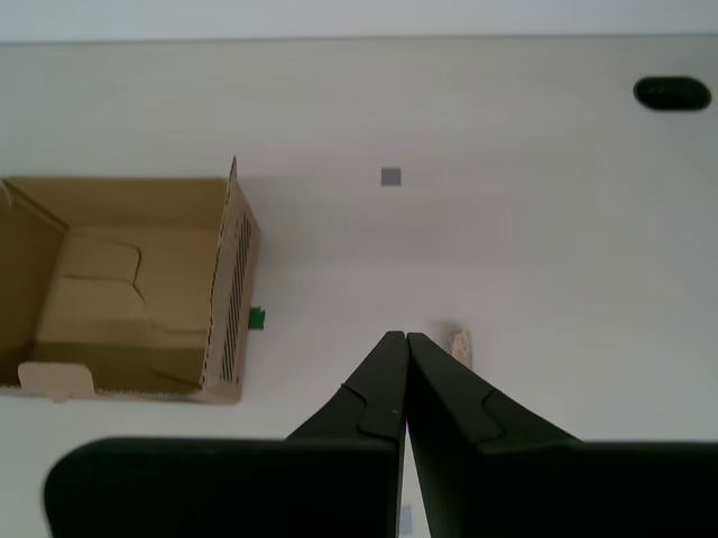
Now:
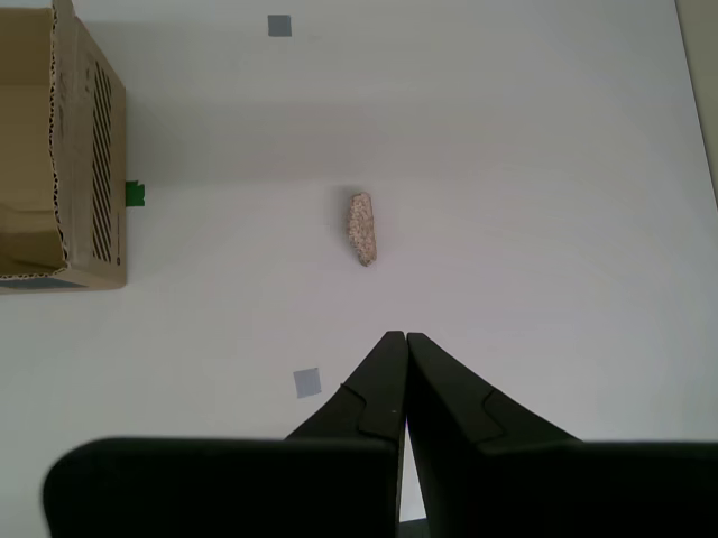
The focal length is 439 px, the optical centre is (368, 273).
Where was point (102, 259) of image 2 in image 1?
[226, 380]
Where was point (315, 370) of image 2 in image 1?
[407, 508]
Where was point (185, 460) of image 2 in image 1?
on the gripper
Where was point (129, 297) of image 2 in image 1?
[239, 412]
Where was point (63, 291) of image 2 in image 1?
[185, 402]
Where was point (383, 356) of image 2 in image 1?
on the gripper
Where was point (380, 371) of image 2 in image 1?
on the gripper
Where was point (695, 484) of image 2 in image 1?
on the gripper
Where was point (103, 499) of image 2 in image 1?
on the gripper
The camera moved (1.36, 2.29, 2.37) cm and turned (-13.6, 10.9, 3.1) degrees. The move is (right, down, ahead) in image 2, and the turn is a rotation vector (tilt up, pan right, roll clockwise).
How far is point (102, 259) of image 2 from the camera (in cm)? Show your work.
Same point in image 1: (226, 380)
Lens distortion: small
With the camera's turn undone = (226, 380) rotated by (13.6, -10.9, -3.1) degrees = (136, 288)
Parallax in x = 136 − 102 = 34 px
Pixels from centre = 136 − 368 = -232 px
Depth = (focal length × move right − pixels from centre × move ahead) ÷ parallax = (439 × 1.36 − (-232) × 2.37) ÷ 34 = (597.04 − (-549.84)) ÷ 34 = 1146.88 ÷ 34 = 33.7 cm
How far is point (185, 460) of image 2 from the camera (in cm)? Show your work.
Same point in image 1: it moves with the camera, so can't triangulate
Depth ≈ 3.5 cm
